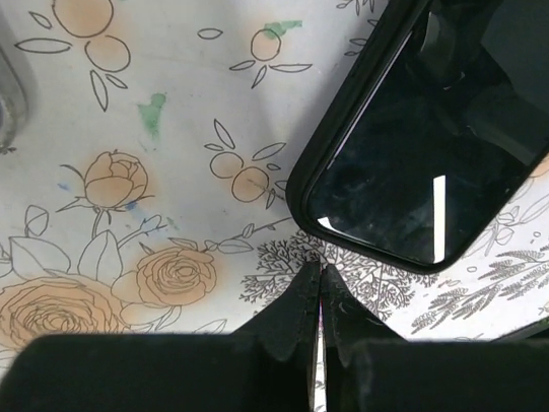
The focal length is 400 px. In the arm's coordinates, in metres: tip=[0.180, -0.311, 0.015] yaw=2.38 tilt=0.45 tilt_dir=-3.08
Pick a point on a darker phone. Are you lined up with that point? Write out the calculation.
Darker phone: pixel (475, 71)
Going straight down, the gripper lands at: (319, 271)
Gap right in the picture: about 0.050 m
Gap up in the picture: about 0.071 m
Picture right, in the arm's axes = (cos(yaw), sin(yaw)) = (cos(2.38), sin(2.38)) = (-0.724, 0.690)
Picture up, in the arm's axes = (-sin(yaw), cos(yaw)) = (-0.690, -0.724)
Move = gap right * picture right + gap up * picture up = 0.050 * (-0.724, 0.690) + 0.071 * (-0.690, -0.724) = (-0.085, -0.017) m
Goal = tip + move = (0.180, -0.311) + (-0.085, -0.017) = (0.095, -0.328) m
Distance to move = sqrt((-0.085)^2 + (-0.017)^2) = 0.087 m
Lined up (within 0.02 m)? 0.087 >= 0.02, so no
